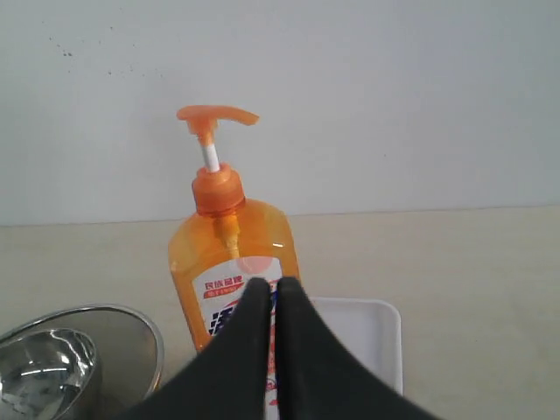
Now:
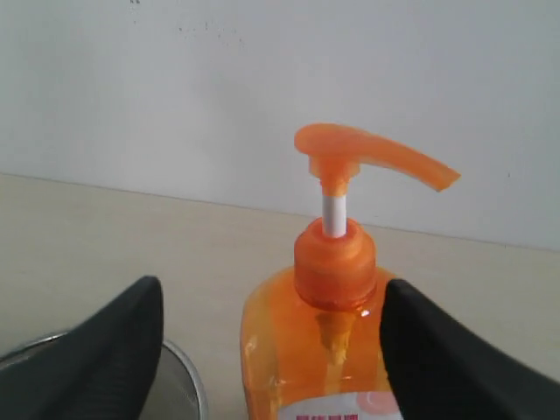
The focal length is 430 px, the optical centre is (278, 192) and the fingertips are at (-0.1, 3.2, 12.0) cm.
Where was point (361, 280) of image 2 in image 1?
[231, 194]
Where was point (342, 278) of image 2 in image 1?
[218, 194]
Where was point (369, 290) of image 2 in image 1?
[239, 201]
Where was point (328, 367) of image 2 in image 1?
[218, 248]
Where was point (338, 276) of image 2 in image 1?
[215, 193]
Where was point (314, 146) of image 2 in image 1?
[188, 114]
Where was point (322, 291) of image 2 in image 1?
[209, 205]
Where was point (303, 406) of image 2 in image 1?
[206, 275]
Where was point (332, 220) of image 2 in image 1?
[209, 161]
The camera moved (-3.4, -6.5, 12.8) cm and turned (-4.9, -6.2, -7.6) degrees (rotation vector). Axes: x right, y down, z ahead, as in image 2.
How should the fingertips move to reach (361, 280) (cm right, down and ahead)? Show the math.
In image 1: (231, 194)
Lens distortion: small
Without the rotation = (231, 194) rotated by (4.9, 6.2, 7.6) degrees = (280, 154)
Parallax in y = 154 - 280 = -126 px
Pixels from centre = 154 - 192 = -38 px
Depth = (focal length × move down - pixels from centre × move ahead) / parallax = (430 × (-6.5) - (-38) × 12.8) / (-126) = (-2795 - (-486.4)) / (-126) = -2308.6 / (-126) = 18.3 cm
Right of the camera = (x - centre x) × depth / focal length = (361 - 278) × 18.3 / 430 = 3.5 cm
Down from the camera = (y - centre y) × depth / focal length = (280 - 192) × 18.3 / 430 = 3.7 cm
Offset = (right, down, depth) - fingertips = (3.5, 3.7, 18.3) - (-0.1, 3.2, 12.0) = (3.6, 0.5, 6.3) cm
Between the fingers? no
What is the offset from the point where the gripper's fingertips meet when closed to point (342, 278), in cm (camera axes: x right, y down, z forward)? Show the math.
In image 1: (218, 194)
Lens distortion: small
Without the rotation = (218, 194) rotated by (4.9, 6.2, 7.6) degrees = (267, 153)
Parallax in y = 153 - 278 = -125 px
Pixels from centre = 153 - 192 = -39 px
Depth = (focal length × move down - pixels from centre × move ahead) / parallax = (430 × (-6.5) - (-39) × 12.8) / (-125) = (-2795 - (-499.2)) / (-125) = -2295.8 / (-125) = 18.4 cm
Right of the camera = (x - centre x) × depth / focal length = (342 - 278) × 18.4 / 430 = 2.7 cm
Down from the camera = (y - centre y) × depth / focal length = (278 - 192) × 18.4 / 430 = 3.7 cm
Offset = (right, down, depth) - fingertips = (2.7, 3.7, 18.4) - (-0.1, 3.2, 12.0) = (2.8, 0.5, 6.4) cm
Between the fingers? no
